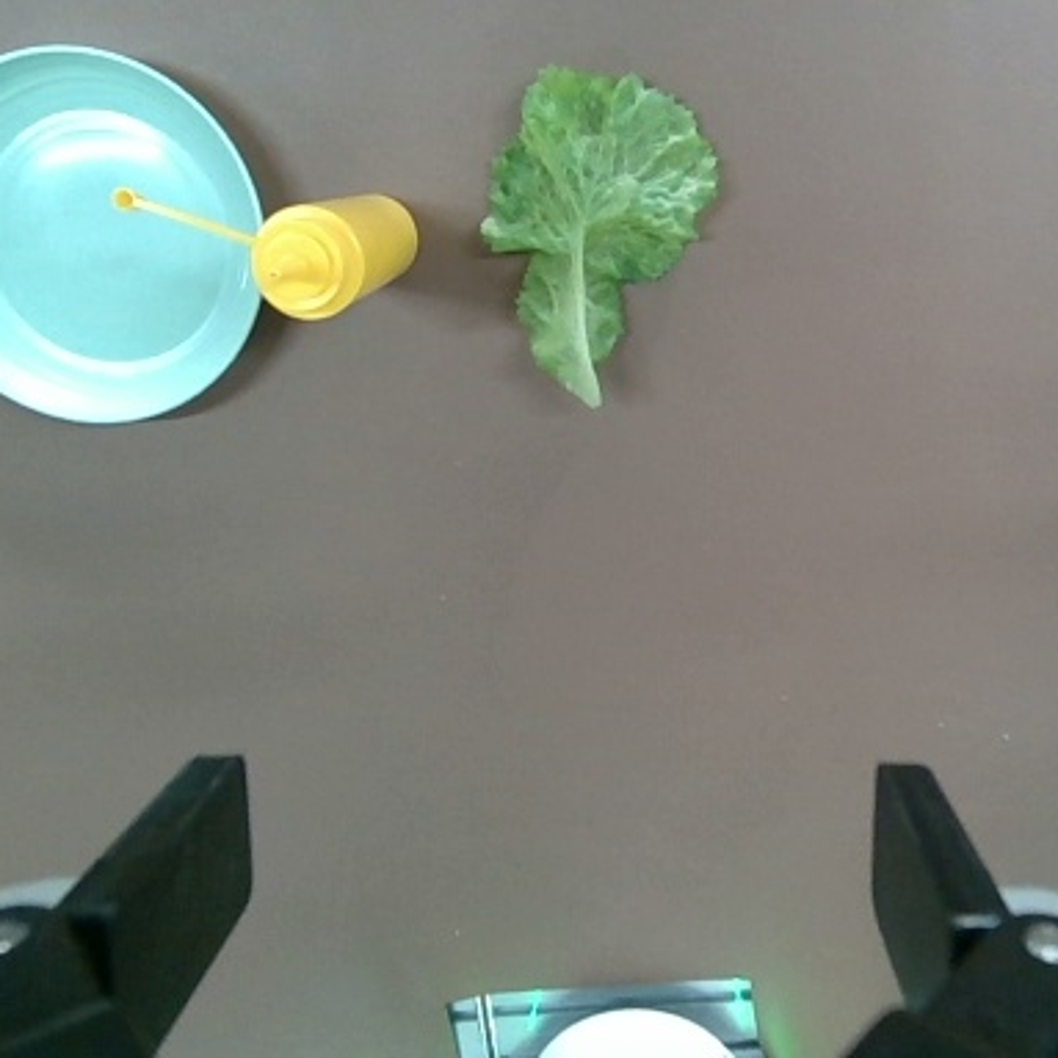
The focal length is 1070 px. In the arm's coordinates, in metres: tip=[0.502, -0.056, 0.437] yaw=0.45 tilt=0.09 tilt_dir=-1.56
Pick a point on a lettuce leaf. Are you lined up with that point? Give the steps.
Lettuce leaf: pixel (595, 208)
Where the gripper would land: (643, 354)
Offset right in the picture ≈ -0.023 m
Offset up in the picture ≈ 0.082 m
Picture right, in the arm's axes = (cos(yaw), sin(yaw)) = (cos(0.45), sin(0.45)) = (0.900, 0.435)
Picture up, in the arm's axes = (-sin(yaw), cos(yaw)) = (-0.435, 0.900)
Move = offset right · picture right + offset up · picture up = -0.023 · (0.900, 0.435) + 0.082 · (-0.435, 0.900) = (-0.056, 0.064) m
Target = tip + move = (0.502, -0.056) + (-0.056, 0.064) = (0.446, 0.008) m
Length of the move = √((-0.056)² + 0.064²) = 0.085 m
Lined up (within 0.02 m)? 0.085 ≥ 0.02, so no
